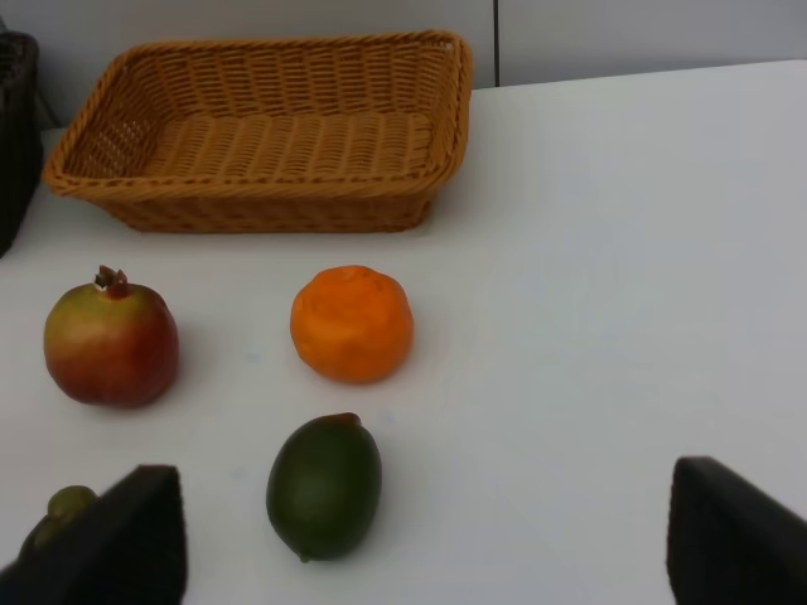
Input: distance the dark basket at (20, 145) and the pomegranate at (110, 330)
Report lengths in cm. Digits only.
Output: 27.7
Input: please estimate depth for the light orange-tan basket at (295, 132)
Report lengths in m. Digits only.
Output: 0.653
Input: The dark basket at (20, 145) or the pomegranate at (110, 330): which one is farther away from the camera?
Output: dark basket
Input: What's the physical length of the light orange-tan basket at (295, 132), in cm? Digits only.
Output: 29.9
